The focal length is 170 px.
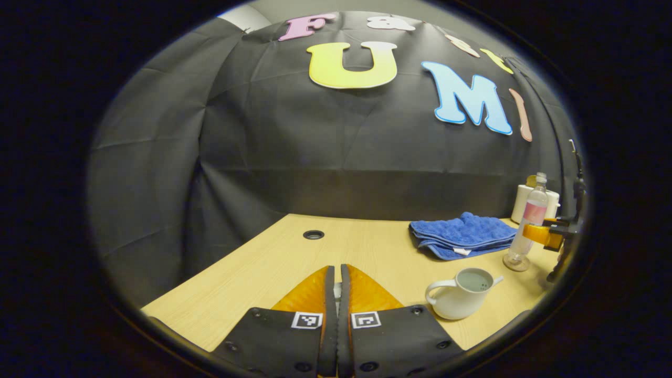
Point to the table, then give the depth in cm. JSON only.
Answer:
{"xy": [273, 262], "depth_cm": 30.3}

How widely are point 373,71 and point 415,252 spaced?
0.649m

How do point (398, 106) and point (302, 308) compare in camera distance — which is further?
point (398, 106)

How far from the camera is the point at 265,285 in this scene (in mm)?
225

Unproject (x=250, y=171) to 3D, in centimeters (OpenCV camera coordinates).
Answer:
(-31.7, -9.0, 55.2)

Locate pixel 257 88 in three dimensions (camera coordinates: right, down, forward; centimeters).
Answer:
(-29.7, -44.5, 46.1)

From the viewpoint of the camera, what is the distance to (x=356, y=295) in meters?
0.088

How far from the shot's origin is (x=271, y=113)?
0.492m

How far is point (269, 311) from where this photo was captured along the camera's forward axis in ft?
0.199

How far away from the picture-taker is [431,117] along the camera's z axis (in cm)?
43.7

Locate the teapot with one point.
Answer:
(462, 294)

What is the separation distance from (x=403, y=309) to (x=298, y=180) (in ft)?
1.755

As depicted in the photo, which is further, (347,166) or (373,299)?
(347,166)

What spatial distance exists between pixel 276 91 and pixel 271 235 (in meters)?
0.551

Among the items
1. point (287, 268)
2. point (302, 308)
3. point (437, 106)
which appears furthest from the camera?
point (437, 106)

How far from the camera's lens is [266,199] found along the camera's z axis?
596 millimetres

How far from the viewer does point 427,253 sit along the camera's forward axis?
34.0 centimetres

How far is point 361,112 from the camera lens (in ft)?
1.560

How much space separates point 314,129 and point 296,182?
21.1 cm

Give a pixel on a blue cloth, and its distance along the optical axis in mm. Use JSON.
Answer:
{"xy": [462, 236], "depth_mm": 338}
